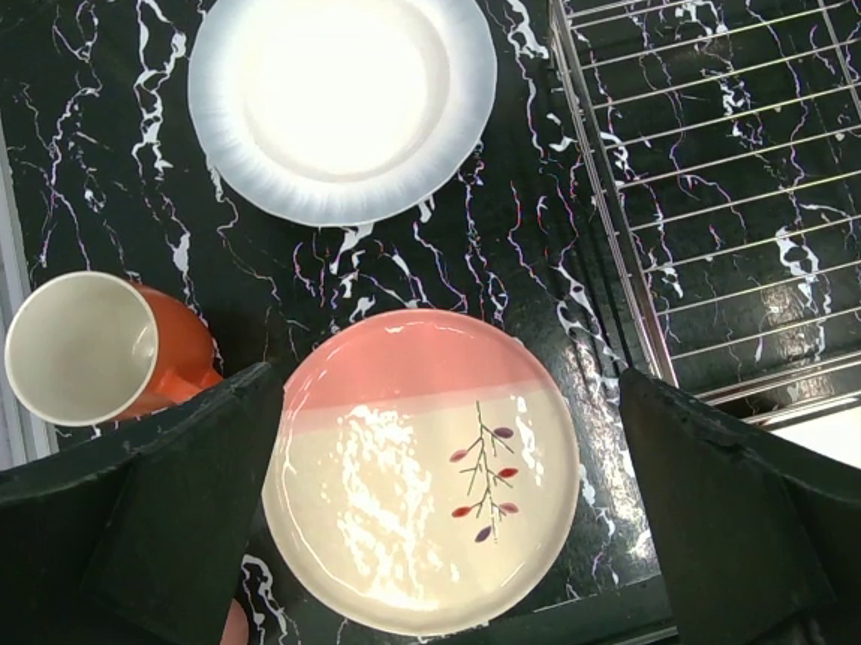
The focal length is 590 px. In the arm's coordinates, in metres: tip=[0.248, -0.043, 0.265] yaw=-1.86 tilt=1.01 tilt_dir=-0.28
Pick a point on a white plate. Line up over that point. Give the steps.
White plate: pixel (342, 84)
Going straight down, the gripper lands at: (457, 377)
Gap right in the image ≈ -0.085 m
Gap up in the image ≈ 0.207 m
Image right, in the arm's axes = (cos(yaw), sin(yaw)) = (cos(-1.86), sin(-1.86)) = (-0.285, -0.958)
Image up, in the arm's axes = (-sin(yaw), cos(yaw)) = (0.958, -0.285)
Move = gap right · image right + gap up · image up = -0.085 · (-0.285, -0.958) + 0.207 · (0.958, -0.285) = (0.223, 0.022) m
Goal = tip + move = (0.248, -0.043) + (0.223, 0.022) = (0.471, -0.021) m
Length of the move = √(0.223² + 0.022²) = 0.224 m
Lined up already (within 0.02 m)? 0.224 ≥ 0.02, so no
